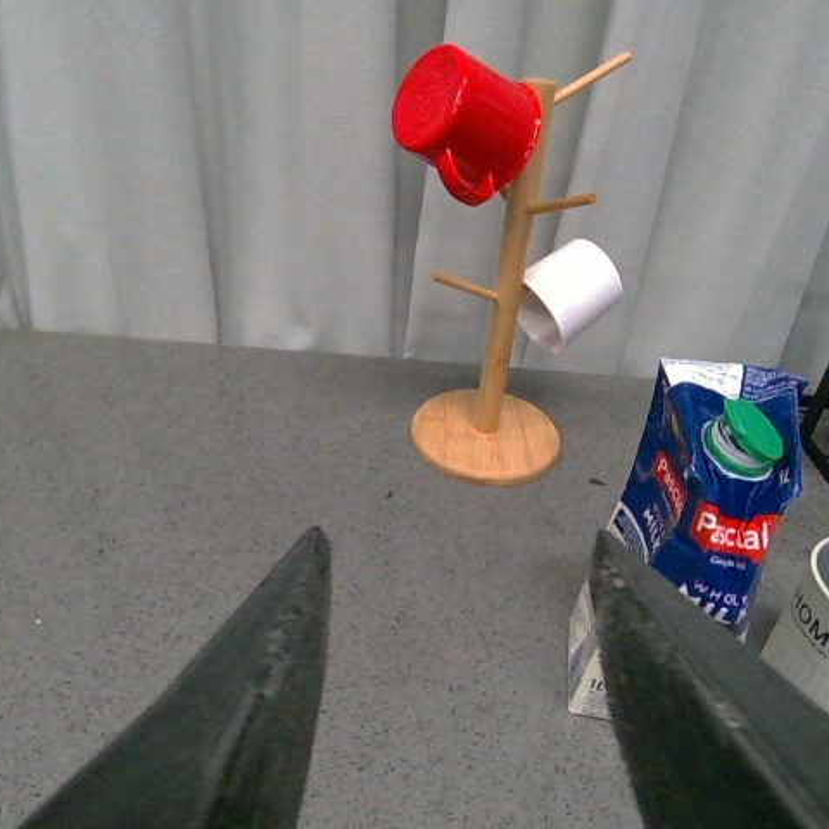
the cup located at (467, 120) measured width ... 93 mm
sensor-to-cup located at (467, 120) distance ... 405 mm
